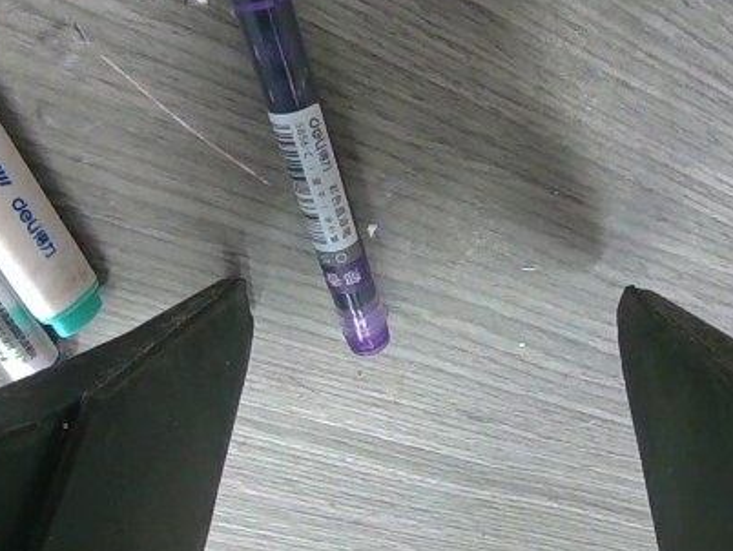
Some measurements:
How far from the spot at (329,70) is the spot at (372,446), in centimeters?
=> I'd say 9.9 centimeters.
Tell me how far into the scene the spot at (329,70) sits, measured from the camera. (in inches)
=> Around 5.0 inches.
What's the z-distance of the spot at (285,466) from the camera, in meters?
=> Close to 0.187 meters.
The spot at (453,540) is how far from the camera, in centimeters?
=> Looks like 21.1 centimeters.
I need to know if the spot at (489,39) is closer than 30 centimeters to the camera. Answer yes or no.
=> Yes.
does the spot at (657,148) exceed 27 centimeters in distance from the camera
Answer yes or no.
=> No.
